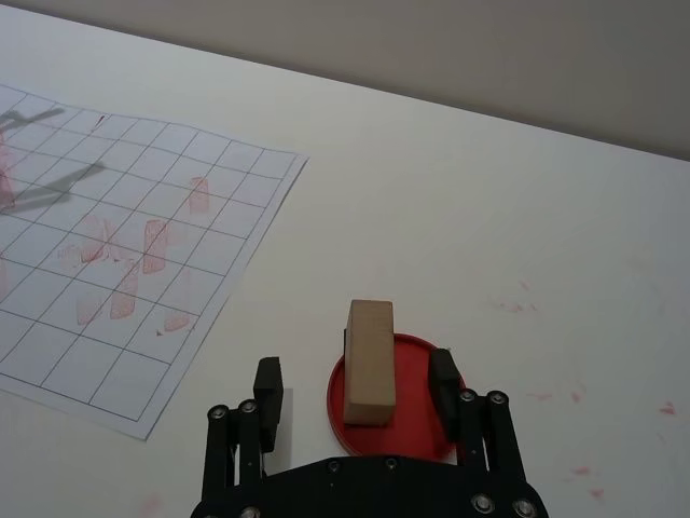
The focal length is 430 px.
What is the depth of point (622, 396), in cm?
20.9
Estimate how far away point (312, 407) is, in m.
0.197
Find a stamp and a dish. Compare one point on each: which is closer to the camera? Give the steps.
Stamp: at (370, 362), depth ≈ 17.2 cm
Dish: at (413, 389), depth ≈ 19.8 cm
Compare the depths: 17.2 < 19.8
Answer: stamp
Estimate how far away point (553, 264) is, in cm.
25.8
